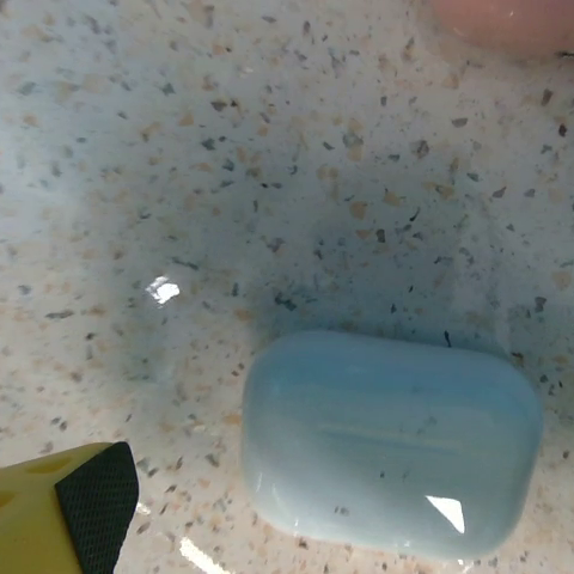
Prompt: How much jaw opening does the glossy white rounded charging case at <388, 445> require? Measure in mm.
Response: The width across the glossy white rounded charging case at <388, 445> works out to 58 millimetres.

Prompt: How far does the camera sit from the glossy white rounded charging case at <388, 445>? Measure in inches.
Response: From the lens, the glossy white rounded charging case at <388, 445> is about 3.5 inches away.

